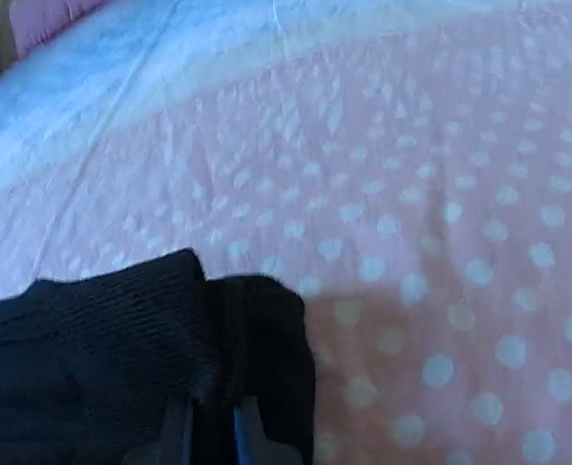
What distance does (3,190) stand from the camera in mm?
401

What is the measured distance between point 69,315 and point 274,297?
0.237 ft

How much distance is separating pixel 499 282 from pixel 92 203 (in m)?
0.26

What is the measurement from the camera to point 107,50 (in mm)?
692

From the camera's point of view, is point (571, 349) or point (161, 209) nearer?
point (571, 349)

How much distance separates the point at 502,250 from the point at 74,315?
152mm

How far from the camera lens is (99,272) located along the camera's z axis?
0.751ft

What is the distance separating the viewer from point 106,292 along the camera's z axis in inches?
5.37

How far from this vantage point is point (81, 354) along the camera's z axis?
135mm

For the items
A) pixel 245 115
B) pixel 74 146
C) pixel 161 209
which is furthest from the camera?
pixel 74 146

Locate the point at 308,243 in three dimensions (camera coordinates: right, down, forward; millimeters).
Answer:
(9, 4, 181)

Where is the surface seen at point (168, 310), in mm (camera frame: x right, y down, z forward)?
(-34, 23, 126)

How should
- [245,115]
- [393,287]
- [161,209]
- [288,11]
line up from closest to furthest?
[393,287], [161,209], [245,115], [288,11]

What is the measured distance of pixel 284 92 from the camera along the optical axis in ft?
1.00

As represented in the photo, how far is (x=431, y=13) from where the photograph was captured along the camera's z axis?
34.1 centimetres

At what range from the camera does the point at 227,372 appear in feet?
0.38

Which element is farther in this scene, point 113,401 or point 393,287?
point 393,287

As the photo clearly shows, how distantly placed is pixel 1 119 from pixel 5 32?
1.36 meters

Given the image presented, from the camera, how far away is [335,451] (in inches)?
4.66

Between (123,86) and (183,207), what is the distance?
12.41 inches

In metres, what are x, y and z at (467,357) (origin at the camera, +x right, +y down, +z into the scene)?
(0.056, 0.036, 0.123)

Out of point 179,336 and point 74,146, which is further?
point 74,146

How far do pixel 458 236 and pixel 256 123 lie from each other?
16.6cm
